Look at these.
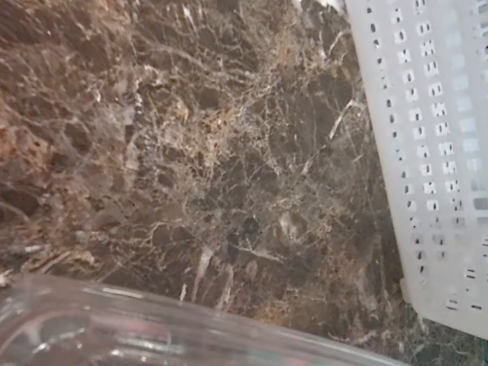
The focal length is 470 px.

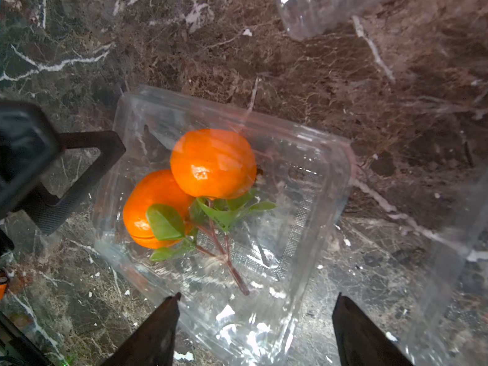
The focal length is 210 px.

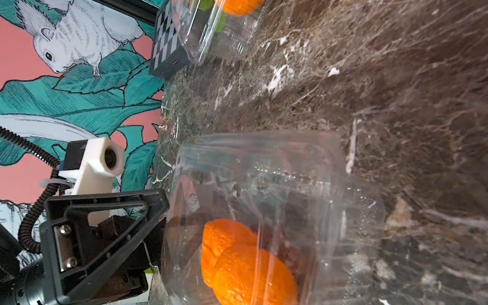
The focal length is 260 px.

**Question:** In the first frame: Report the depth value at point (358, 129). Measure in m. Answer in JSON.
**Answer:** {"result_m": 0.321}

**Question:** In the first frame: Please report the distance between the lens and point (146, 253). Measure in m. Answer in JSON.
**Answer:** {"result_m": 0.169}

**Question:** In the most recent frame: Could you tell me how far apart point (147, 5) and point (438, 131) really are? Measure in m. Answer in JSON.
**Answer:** {"result_m": 0.640}

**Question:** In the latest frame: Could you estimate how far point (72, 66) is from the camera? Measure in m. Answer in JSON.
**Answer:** {"result_m": 0.531}

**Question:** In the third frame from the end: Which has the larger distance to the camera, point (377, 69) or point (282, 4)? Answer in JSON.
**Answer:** {"result": "point (377, 69)"}

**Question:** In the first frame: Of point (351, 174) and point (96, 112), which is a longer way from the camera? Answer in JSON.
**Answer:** {"result": "point (351, 174)"}

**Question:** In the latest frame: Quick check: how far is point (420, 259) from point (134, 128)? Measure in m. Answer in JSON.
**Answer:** {"result_m": 0.587}

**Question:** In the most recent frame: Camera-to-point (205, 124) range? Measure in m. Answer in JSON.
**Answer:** {"result_m": 0.362}

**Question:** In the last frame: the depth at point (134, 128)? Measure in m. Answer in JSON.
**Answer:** {"result_m": 0.592}

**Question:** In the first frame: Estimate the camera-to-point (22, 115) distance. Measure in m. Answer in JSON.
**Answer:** {"result_m": 0.139}

